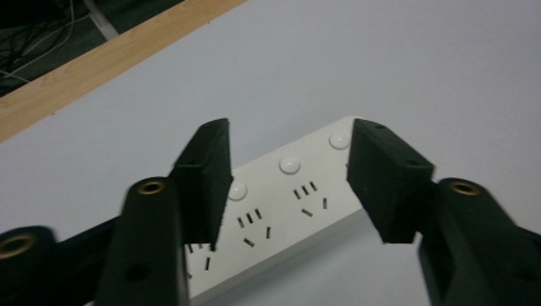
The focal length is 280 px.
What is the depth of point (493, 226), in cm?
6.2
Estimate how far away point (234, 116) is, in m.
0.267
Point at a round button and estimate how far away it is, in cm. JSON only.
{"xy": [290, 162], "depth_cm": 19.9}
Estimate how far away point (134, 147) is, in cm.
25.8
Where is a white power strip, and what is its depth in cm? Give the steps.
Pixel: (294, 203)
Opposite edges: (248, 164), (295, 253)
Apparent span = √((295 − 248)² + (253 − 164)²) = 101 px
True span ≈ 6.9 cm
Depth = focal length × true span ÷ apparent span = 280 × 6.9 ÷ 101 = 19.1 cm
